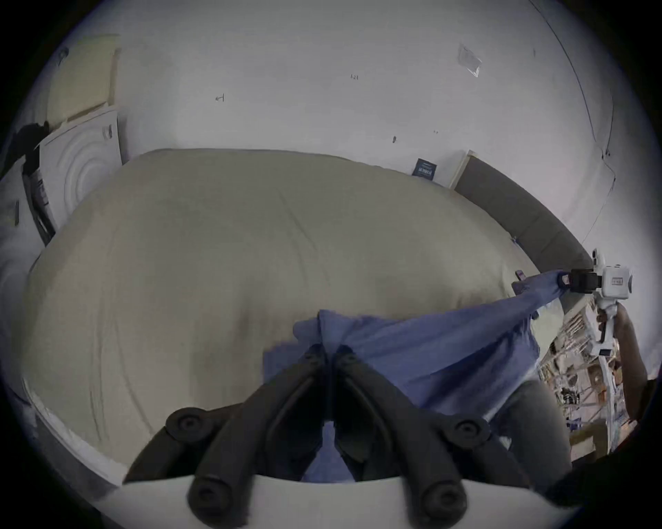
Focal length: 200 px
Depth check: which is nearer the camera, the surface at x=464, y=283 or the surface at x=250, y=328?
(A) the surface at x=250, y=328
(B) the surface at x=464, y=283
(A)
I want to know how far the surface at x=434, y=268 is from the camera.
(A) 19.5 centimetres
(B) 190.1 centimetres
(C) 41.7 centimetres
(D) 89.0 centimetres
(C)
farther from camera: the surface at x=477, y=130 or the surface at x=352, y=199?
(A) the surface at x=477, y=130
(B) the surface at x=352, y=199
(A)
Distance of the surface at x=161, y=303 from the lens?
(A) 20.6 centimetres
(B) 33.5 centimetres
(A)
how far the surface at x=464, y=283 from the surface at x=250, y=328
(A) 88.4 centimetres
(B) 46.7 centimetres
(B)
